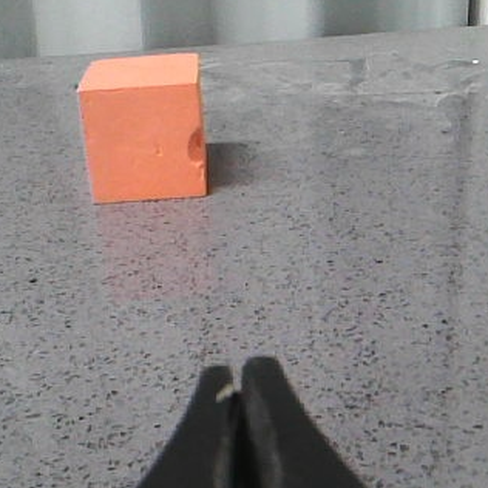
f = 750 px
[INFO] the orange cube at pixel column 139, row 102 grasp width: 60 millimetres
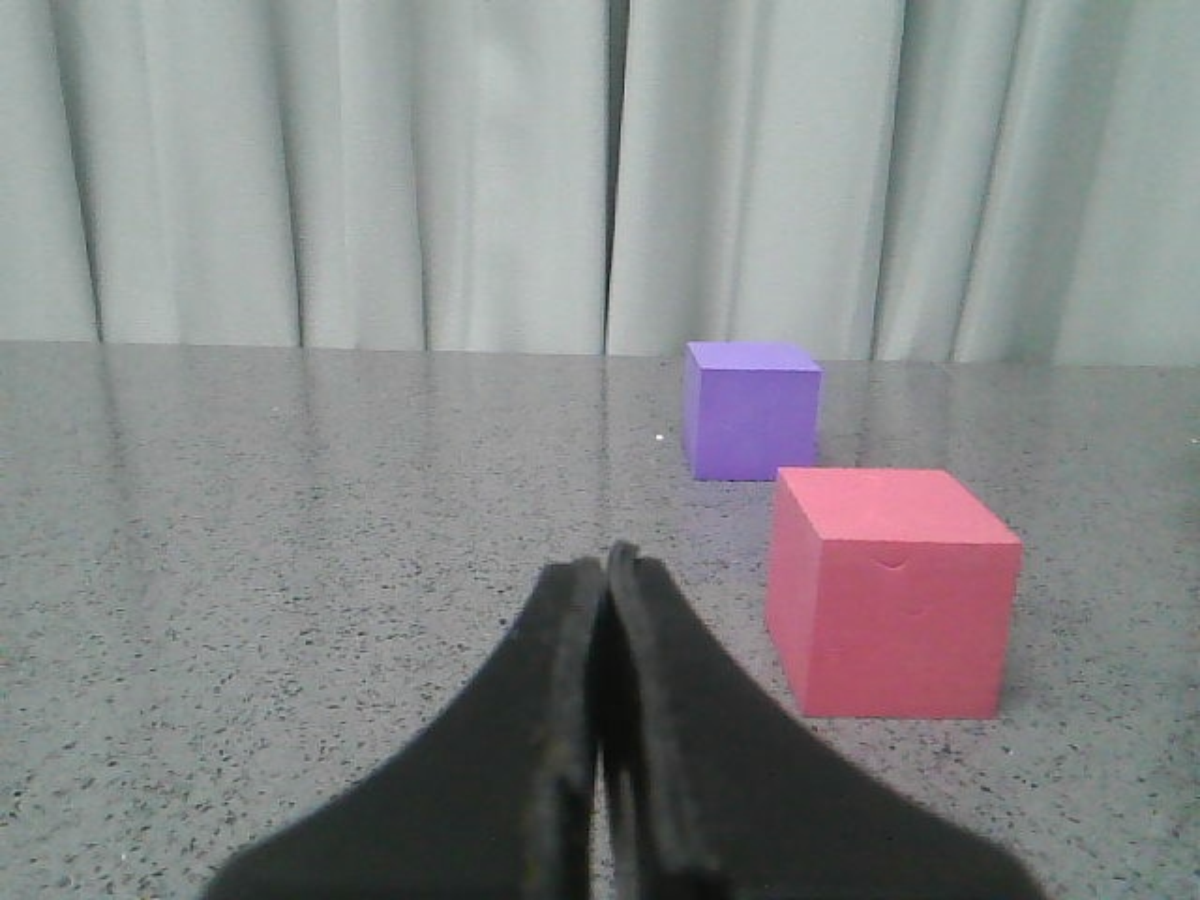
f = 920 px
[INFO] the pink-red cube at pixel column 893, row 567 grasp width: 80 millimetres
